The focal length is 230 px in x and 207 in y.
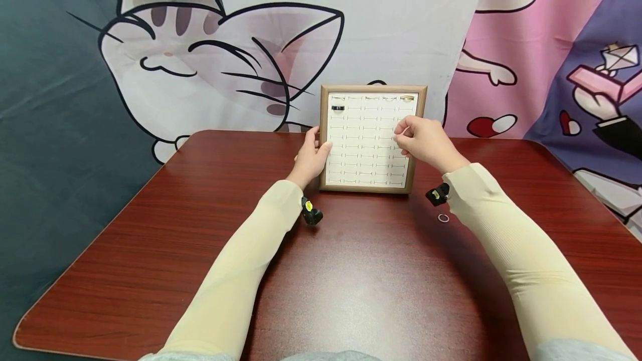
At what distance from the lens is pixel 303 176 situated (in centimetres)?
42.3

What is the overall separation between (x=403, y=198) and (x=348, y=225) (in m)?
0.145

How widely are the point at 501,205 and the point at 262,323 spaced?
1.229 feet

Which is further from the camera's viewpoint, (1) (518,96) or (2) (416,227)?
(1) (518,96)

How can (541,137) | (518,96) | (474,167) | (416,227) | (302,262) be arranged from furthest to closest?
1. (541,137)
2. (518,96)
3. (416,227)
4. (302,262)
5. (474,167)

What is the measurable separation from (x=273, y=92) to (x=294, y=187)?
0.348 metres

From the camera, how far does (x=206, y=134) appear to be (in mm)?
718

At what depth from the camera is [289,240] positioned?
435 millimetres

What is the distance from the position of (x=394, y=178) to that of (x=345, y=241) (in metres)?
0.177

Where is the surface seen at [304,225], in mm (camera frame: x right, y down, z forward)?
(-35, 97, 456)

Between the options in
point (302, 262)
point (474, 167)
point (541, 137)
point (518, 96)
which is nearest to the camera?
point (474, 167)

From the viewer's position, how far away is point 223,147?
66.2 cm

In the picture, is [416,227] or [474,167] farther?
[416,227]

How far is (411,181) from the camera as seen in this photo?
1.597ft

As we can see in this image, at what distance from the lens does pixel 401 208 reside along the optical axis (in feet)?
1.615

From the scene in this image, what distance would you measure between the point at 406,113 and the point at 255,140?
0.432 meters

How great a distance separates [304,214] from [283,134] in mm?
383

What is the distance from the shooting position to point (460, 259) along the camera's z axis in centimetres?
40.4

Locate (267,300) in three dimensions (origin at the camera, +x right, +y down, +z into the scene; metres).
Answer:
(-0.086, 0.205, 0.361)

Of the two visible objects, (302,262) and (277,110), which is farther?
(277,110)

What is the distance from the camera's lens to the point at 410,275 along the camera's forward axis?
0.385m

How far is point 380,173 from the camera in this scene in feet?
1.603

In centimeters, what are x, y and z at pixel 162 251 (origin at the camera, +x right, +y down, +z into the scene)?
(-29.1, 14.3, 42.5)
